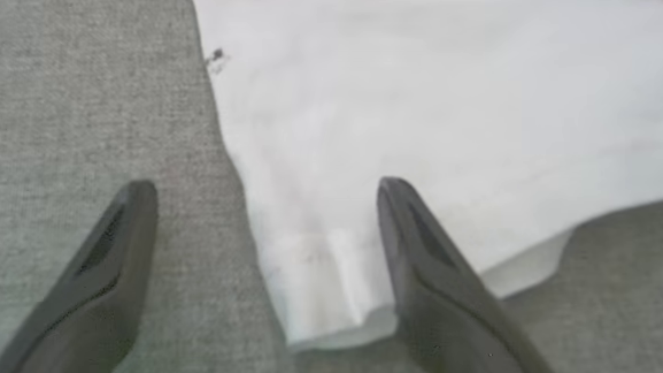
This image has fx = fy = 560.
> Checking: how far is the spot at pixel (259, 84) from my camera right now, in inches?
Roughly 4.7 inches
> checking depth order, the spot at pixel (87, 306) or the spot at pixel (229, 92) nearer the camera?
The spot at pixel (87, 306)
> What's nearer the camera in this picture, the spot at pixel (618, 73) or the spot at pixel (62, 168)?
The spot at pixel (62, 168)
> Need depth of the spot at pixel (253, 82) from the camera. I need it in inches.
Roughly 4.7 inches
